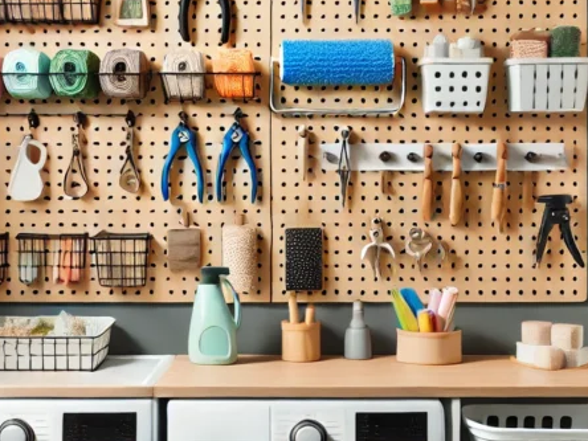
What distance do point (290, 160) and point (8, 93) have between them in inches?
34.2

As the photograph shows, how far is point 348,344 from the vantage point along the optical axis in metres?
2.34

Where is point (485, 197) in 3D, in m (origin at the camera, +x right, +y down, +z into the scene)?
(0.58, -0.07, 2.46)

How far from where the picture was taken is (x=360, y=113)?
2.41 m

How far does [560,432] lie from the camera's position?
2.01 metres

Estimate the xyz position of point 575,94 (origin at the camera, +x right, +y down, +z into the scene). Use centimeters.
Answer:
(80, -36, 230)

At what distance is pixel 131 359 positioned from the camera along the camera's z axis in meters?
2.37

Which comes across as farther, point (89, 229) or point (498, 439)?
point (89, 229)

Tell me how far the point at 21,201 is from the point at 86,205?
0.20 meters

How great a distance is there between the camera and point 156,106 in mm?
2405

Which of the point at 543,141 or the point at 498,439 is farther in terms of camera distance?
the point at 543,141

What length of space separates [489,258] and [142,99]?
116cm

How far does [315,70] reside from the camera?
7.52 ft

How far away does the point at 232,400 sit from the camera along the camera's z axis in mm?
2008

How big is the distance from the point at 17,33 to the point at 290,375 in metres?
1.31

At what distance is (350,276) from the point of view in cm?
245

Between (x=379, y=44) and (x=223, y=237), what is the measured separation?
73cm

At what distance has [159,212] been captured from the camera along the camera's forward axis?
242 cm

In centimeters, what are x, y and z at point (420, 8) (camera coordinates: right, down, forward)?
(38, -65, 243)

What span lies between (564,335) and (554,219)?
0.34 m
